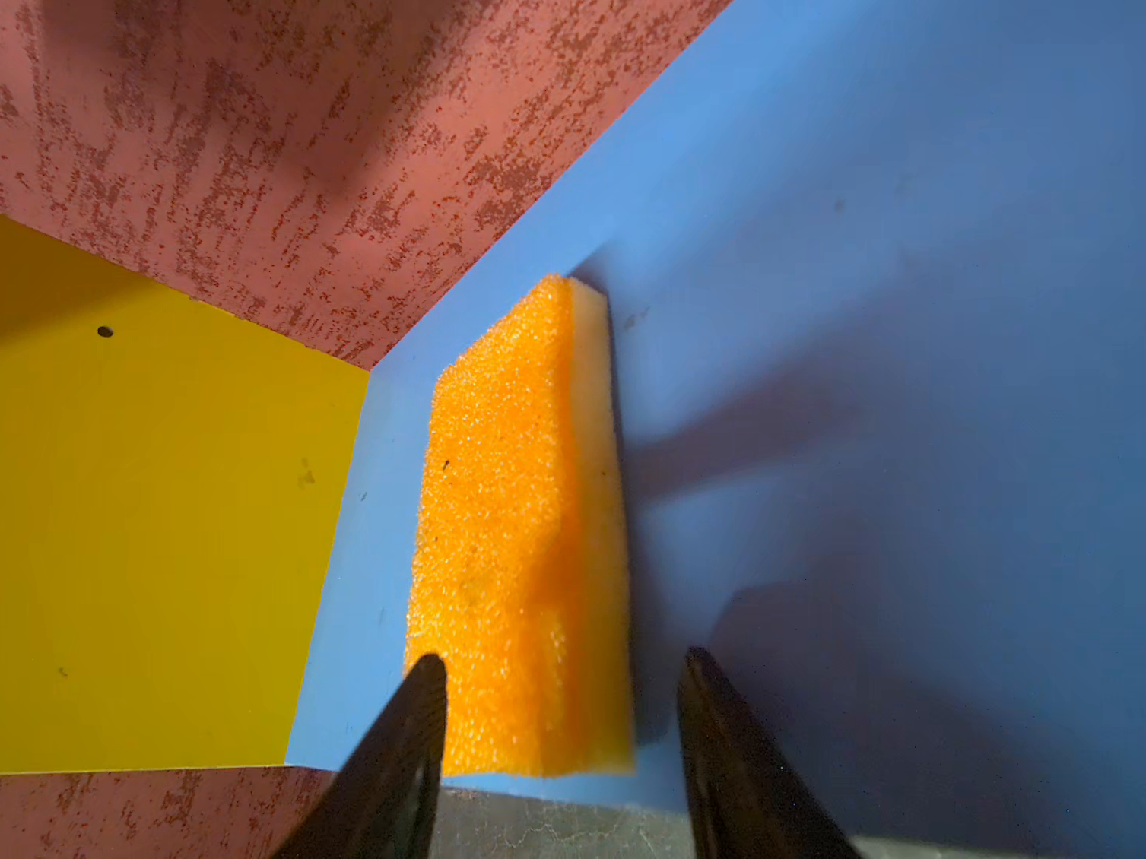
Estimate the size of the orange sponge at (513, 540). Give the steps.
Actual size ≈ 11.1 cm
Edges: (506, 315), (522, 774)
Size in the image = √((522 - 506)² + (774 - 315)²) = 459 px
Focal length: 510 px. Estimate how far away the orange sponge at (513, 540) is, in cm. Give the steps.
Depth = focal length · actual size / size in the image = 510 · 11.1 / 459 = 12.3 cm
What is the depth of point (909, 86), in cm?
10.4
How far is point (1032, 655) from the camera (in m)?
0.064
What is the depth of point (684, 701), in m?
0.091
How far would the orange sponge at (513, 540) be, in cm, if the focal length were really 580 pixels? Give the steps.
Depth = focal length · actual size / size in the image = 580 · 11.1 / 459 = 14.0 cm
